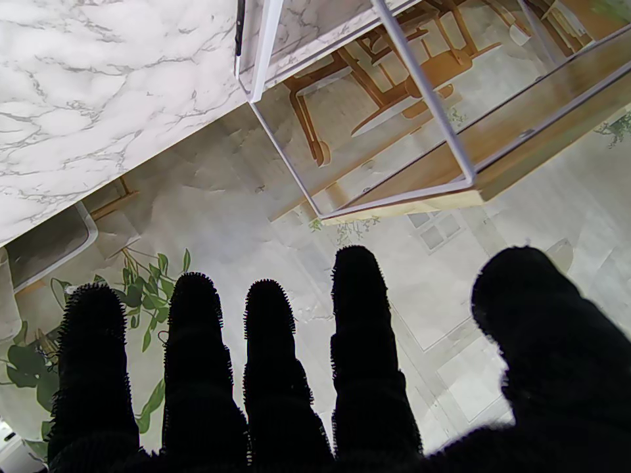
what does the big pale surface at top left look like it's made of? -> It looks like white marble with grey veins, or a marble-effect finish.
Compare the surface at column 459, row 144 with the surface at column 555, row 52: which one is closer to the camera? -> the surface at column 459, row 144
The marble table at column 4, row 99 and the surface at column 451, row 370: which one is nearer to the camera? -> the marble table at column 4, row 99
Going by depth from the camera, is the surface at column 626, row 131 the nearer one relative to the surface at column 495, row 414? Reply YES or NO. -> NO
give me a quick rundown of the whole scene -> Five black, fuzzy-edged fingers reach up from the bottom of the view. A white surface with grey veins fills the top left, next to a thin pale frame with a wood-coloured edge. Behind them are brown wooden furniture, green leafy plants and a pale grey background.
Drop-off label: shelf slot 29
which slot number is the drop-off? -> Slot 29
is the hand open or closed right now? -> It's open, with the black fingers extended and apart.
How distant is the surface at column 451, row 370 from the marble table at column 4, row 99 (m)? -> 0.755 metres
